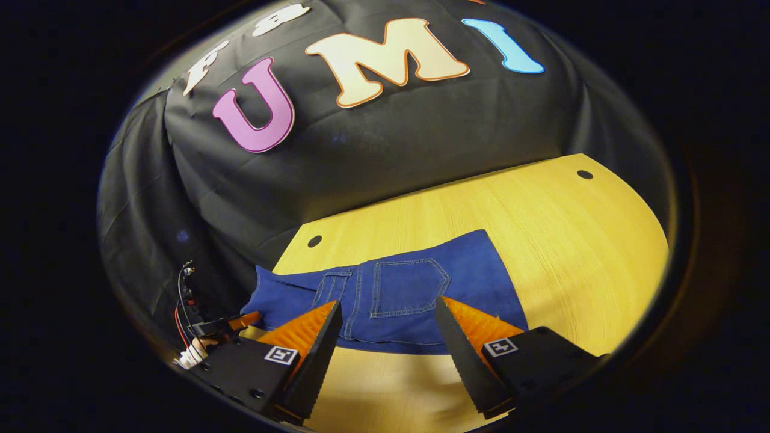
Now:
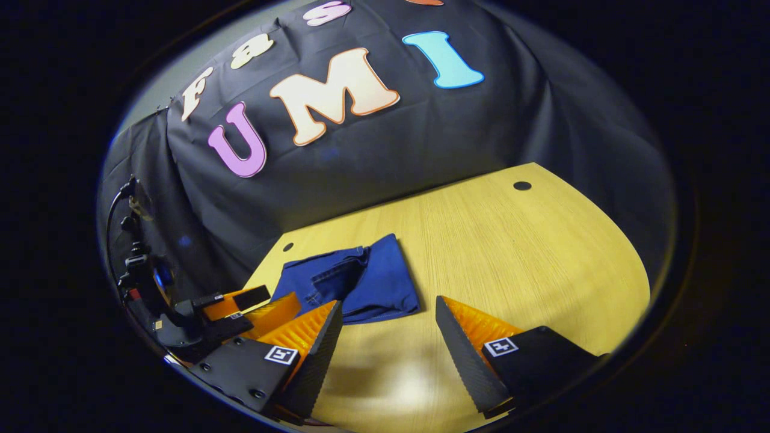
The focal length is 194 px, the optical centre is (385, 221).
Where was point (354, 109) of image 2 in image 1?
[418, 73]
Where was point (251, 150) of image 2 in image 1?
[273, 114]
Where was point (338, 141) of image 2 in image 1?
[397, 106]
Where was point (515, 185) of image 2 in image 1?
[578, 173]
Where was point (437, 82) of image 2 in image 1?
[504, 63]
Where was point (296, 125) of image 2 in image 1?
[342, 84]
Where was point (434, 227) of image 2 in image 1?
[523, 212]
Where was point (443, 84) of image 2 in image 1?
[510, 67]
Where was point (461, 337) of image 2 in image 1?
on the gripper
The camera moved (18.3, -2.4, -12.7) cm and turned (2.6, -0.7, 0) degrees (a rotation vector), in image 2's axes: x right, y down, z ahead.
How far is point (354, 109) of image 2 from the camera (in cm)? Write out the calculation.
Same point in image 1: (418, 73)
Lens distortion: too large to triangulate
Depth ≈ 49.2 cm
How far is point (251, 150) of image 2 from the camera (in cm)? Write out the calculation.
Same point in image 1: (273, 114)
Lens distortion: too large to triangulate
Depth ≈ 55.2 cm
